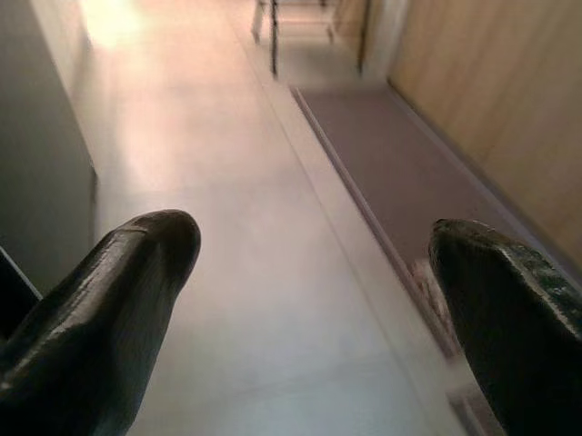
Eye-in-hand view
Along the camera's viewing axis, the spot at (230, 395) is 767mm out.
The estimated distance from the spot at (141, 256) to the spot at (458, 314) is 72mm.
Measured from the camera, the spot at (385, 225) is 1037mm away.
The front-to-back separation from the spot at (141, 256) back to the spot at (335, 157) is 1186mm.
